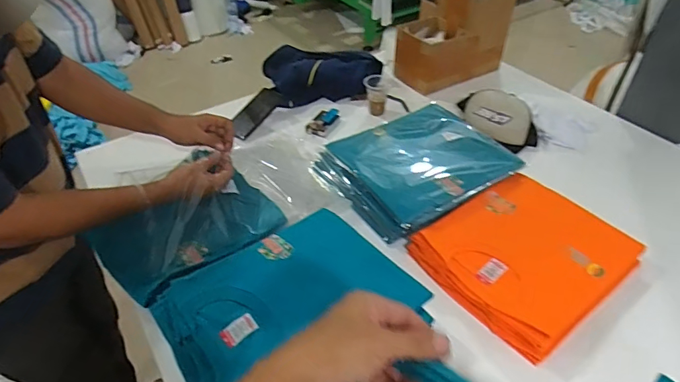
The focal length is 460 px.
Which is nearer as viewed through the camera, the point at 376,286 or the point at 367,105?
the point at 376,286

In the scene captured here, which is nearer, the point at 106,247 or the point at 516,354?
the point at 516,354

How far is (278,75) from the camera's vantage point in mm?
1253

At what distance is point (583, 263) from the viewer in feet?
2.63

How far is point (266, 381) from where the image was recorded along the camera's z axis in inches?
12.63

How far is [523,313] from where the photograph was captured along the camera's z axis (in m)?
0.74

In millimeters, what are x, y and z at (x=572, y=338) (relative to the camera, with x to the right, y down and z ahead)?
(375, 237, 735)

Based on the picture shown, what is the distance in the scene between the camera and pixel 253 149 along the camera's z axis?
3.575 feet

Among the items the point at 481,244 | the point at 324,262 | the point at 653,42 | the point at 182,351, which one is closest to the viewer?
the point at 182,351

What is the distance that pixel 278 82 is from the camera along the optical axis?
124.5 centimetres

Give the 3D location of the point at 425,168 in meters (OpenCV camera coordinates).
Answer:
(0.177, -0.046, 0.941)

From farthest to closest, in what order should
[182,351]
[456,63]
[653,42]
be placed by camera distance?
[456,63]
[653,42]
[182,351]

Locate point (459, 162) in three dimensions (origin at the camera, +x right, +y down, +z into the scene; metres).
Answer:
(0.248, -0.060, 0.948)

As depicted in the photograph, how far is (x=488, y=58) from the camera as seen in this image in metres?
1.33

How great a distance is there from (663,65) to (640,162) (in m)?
0.25

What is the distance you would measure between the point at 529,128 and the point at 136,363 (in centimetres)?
128.5

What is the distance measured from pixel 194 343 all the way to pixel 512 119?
84.9cm

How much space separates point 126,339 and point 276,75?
34.94 inches

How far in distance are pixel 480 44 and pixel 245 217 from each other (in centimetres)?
83.9

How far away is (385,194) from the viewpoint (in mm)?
903

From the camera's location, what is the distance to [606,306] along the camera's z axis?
0.77 meters

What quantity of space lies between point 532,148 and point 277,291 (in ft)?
2.40
